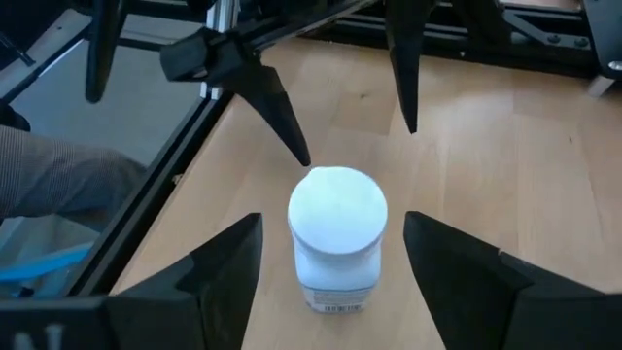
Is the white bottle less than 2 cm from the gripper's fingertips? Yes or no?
yes
